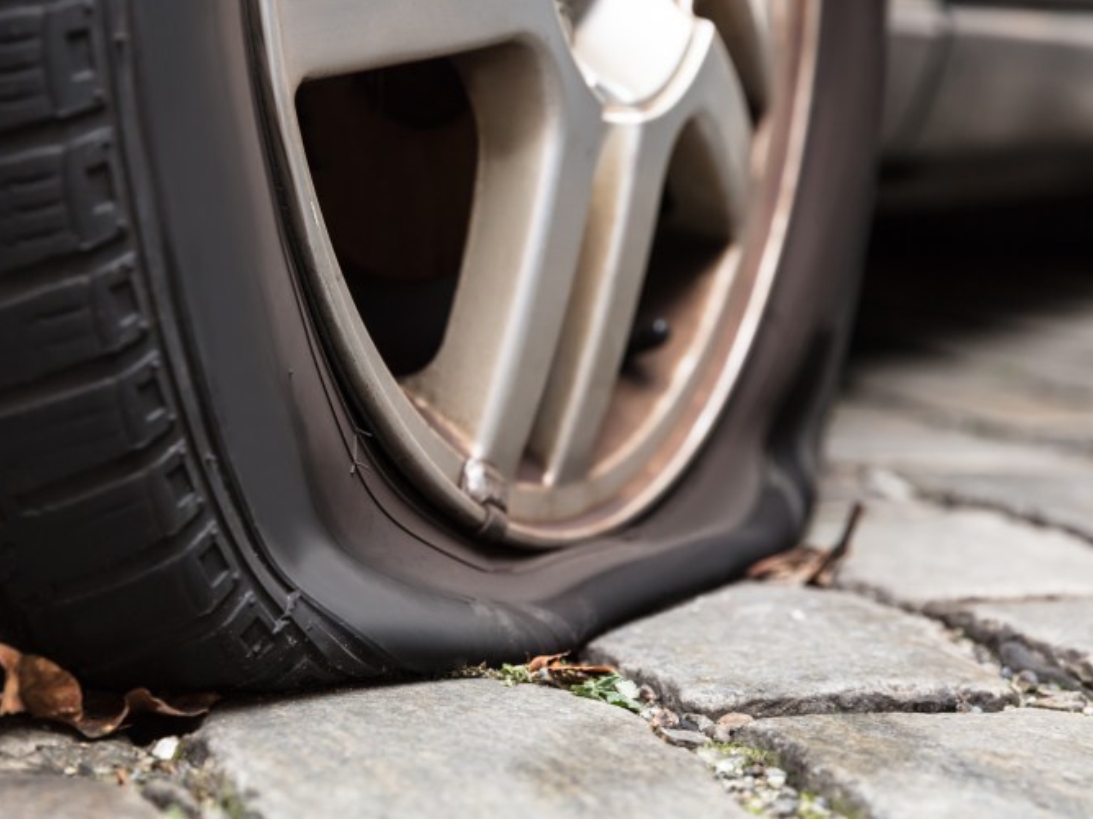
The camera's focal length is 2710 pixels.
- Whats the length of the wheel spoke seen at (625, 236)
(in cm) Number only.
= 15.1
- What's the grasp width for the wheel spoke seen at (625, 236) (cm)? Number only.
= 4.5
- How far into the scene is the wheel spoke seen at (625, 236), counting from the camera (cm)? Number only.
= 83.9
